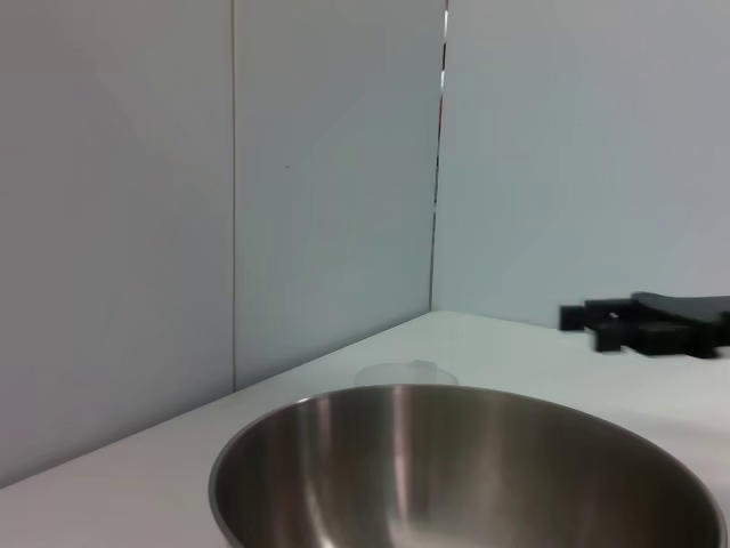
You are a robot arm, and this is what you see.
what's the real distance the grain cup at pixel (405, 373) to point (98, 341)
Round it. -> approx 31 centimeters
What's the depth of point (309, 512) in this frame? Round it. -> Depth: 38 centimeters.
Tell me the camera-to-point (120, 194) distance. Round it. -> It's 53 centimeters away.
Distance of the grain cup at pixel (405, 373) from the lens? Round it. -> 72 centimeters, roughly.
